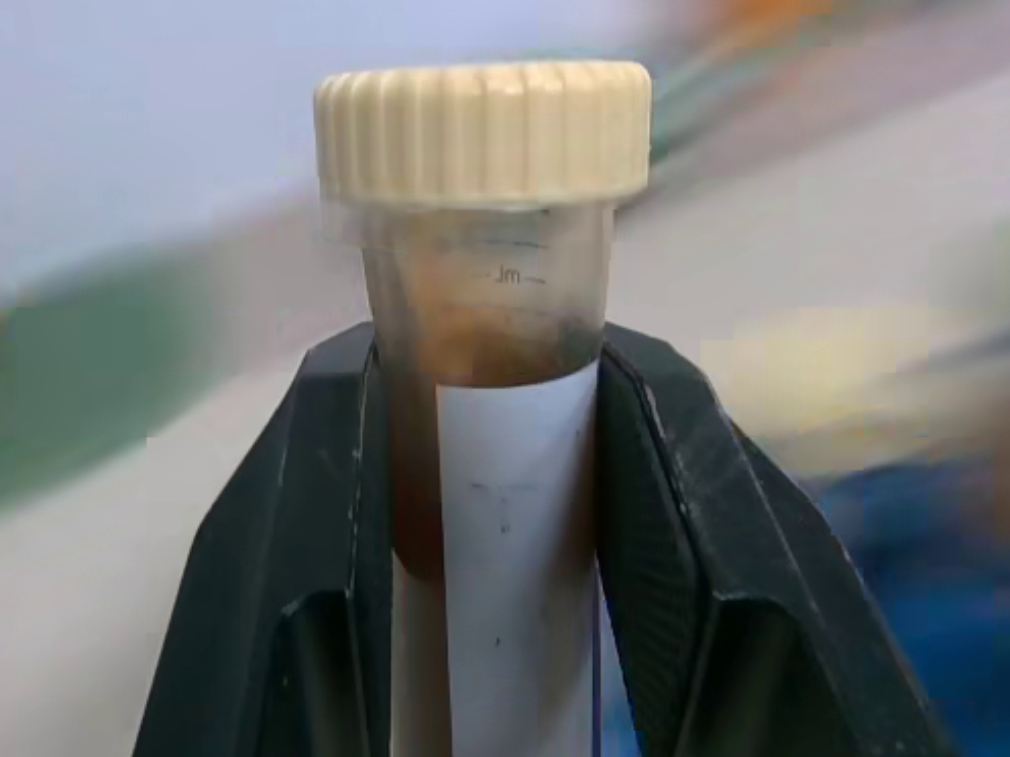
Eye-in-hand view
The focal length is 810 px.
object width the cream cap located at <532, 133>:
0.012 m
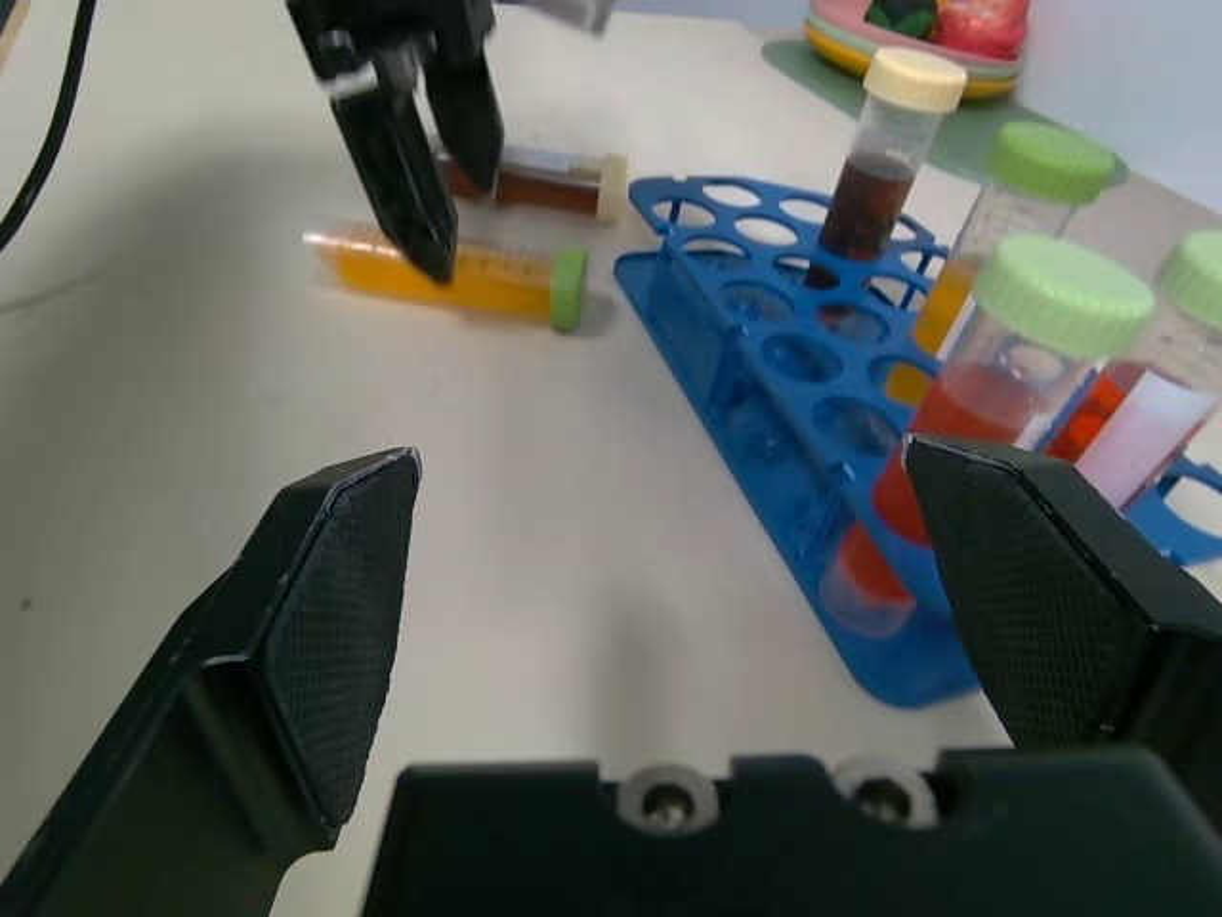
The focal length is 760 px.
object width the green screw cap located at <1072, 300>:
0.031 m
